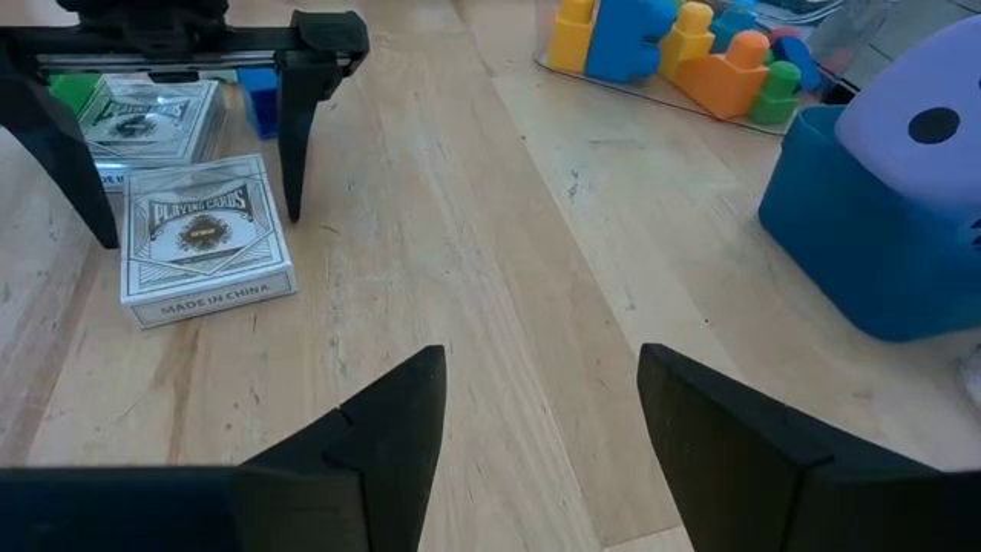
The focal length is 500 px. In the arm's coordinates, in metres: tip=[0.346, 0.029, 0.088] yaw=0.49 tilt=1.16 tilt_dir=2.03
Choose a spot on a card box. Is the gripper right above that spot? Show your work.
Card box: pixel (207, 236)
Where the gripper would land: (506, 517)
Offset right in the picture ≈ -0.138 m
Offset up in the picture ≈ 0.107 m
Picture right, in the arm's axes = (cos(yaw), sin(yaw)) = (cos(0.49), sin(0.49)) = (0.882, 0.471)
Picture up, in the arm's axes = (-sin(yaw), cos(yaw)) = (-0.471, 0.882)
Move = offset right · picture right + offset up · picture up = -0.138 · (0.882, 0.471) + 0.107 · (-0.471, 0.882) = (-0.172, 0.029) m
Goal = tip + move = (0.346, 0.029) + (-0.172, 0.029) = (0.174, 0.058) m
Distance to move = √((-0.172)² + 0.029²) = 0.174 m
Lined up (within 0.02 m)? 0.174 ≥ 0.02, so no
